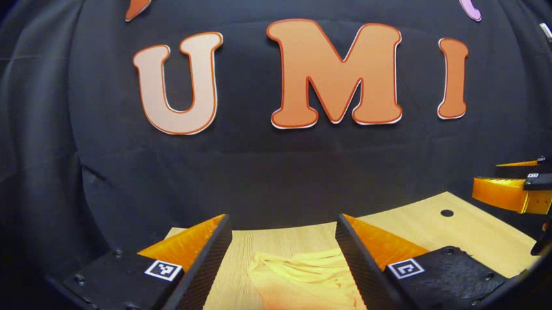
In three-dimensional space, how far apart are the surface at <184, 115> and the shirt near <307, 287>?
56.1 centimeters
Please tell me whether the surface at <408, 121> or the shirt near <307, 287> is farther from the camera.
the surface at <408, 121>
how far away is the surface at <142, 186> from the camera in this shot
50.3 centimeters
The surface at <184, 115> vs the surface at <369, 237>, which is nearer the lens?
the surface at <369, 237>
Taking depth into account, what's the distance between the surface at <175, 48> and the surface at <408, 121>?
65.3 centimeters
